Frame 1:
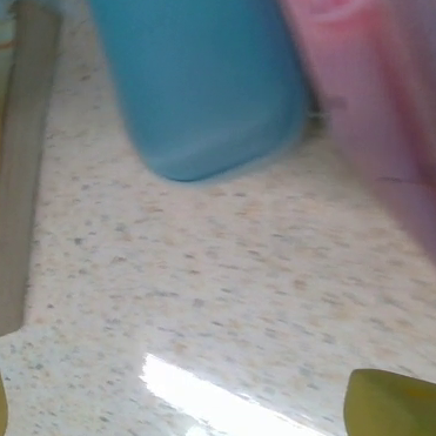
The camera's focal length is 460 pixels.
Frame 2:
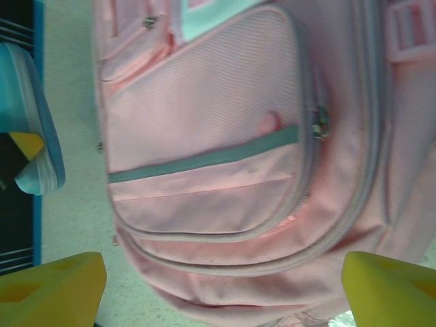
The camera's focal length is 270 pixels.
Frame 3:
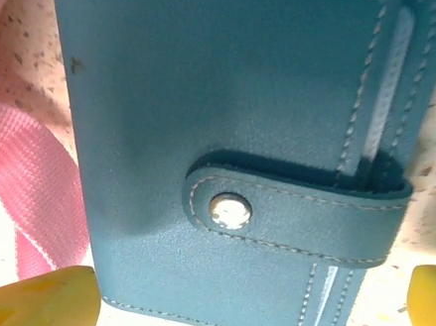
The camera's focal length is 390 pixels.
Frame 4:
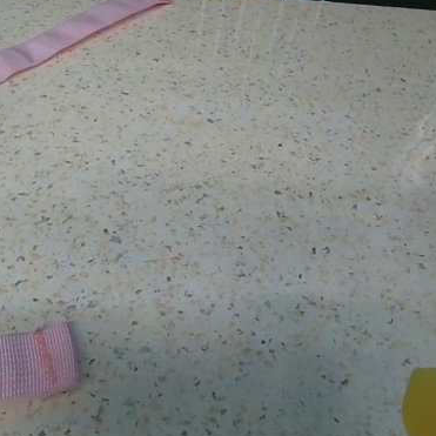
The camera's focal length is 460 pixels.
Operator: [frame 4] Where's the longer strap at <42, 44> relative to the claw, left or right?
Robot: Left
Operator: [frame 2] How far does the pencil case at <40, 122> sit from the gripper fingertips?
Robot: 30.4 cm
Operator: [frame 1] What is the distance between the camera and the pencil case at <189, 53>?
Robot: 17.0 cm
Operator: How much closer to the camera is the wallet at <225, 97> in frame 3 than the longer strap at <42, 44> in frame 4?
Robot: 24.1 cm
